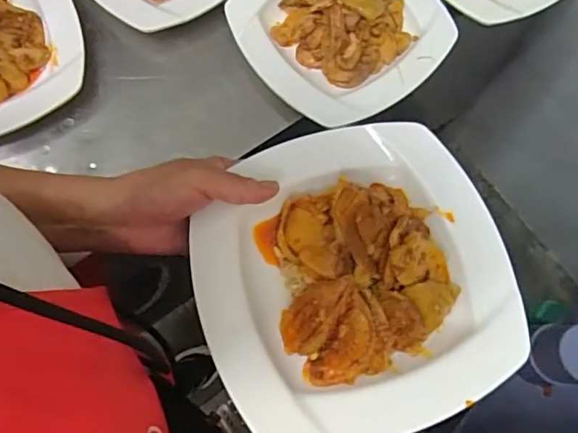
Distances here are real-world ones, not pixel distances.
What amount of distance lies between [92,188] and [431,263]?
0.232m

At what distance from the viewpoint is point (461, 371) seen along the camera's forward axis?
0.345m

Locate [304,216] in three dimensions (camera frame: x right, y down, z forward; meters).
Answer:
(0.011, 0.000, 0.381)

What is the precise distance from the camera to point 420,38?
0.543 m

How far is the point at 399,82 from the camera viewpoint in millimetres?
522

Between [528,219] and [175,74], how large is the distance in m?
0.987

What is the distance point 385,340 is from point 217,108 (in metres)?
0.311

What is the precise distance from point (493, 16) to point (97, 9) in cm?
40.4

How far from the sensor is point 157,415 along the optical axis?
1.030 ft

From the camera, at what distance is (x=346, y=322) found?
0.344 metres

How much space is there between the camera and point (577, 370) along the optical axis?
0.404m

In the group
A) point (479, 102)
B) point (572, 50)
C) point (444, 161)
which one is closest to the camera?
point (444, 161)

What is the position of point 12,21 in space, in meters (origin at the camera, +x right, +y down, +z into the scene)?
(-0.269, -0.190, 0.513)

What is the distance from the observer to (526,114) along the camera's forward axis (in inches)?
42.20

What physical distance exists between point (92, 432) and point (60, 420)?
0.065ft

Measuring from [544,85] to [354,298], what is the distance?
2.756ft

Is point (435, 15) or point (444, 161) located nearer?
point (444, 161)

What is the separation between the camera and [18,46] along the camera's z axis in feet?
1.677

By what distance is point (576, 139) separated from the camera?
1043 mm

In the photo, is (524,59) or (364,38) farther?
(524,59)

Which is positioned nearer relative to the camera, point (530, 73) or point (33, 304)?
point (33, 304)

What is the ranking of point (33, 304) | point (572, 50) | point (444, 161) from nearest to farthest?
point (33, 304) < point (444, 161) < point (572, 50)

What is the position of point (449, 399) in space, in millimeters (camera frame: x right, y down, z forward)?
(99, 114, 341)
